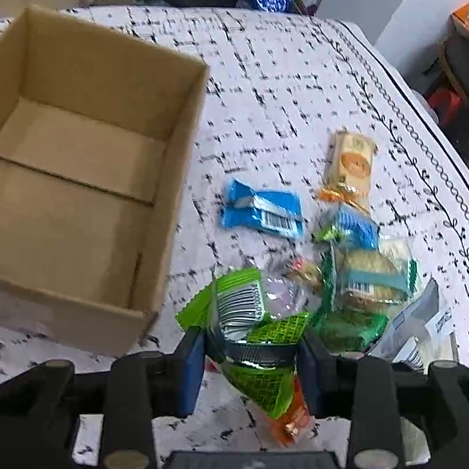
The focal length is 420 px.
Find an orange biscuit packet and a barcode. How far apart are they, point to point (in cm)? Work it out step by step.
Orange biscuit packet: pixel (350, 165), depth ≈ 37.1 cm
Barcode: pixel (278, 223), depth ≈ 32.2 cm
Offset in the image plane ≈ 8.7 cm
Depth offset = 37.1 - 32.2 = 4.9 cm
Distance = √(offset in the image plane² + depth offset²) = √(8.7² + 4.9²) = 10.0 cm
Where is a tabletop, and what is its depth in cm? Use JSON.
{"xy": [285, 82], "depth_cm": 43.6}
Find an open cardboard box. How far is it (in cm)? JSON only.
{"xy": [50, 191], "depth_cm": 28.1}
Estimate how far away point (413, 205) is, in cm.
40.1
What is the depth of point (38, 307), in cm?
18.1
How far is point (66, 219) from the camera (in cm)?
27.7
